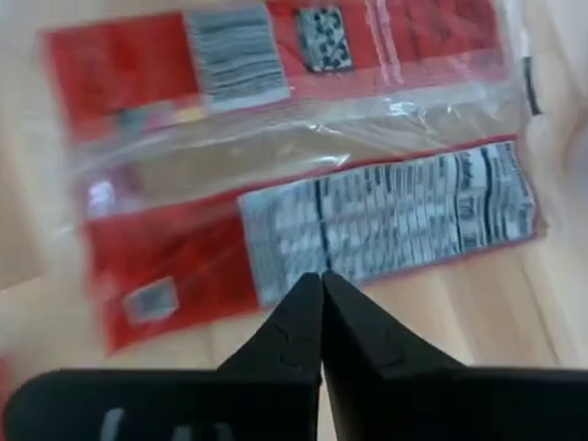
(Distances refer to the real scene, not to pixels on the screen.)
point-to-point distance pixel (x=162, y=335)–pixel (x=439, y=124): 5 inches
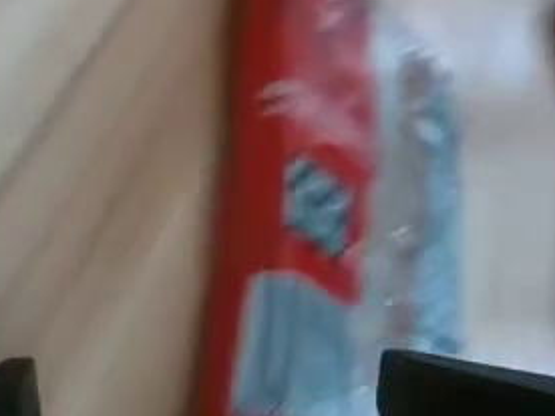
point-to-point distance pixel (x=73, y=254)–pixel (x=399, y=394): 2 inches
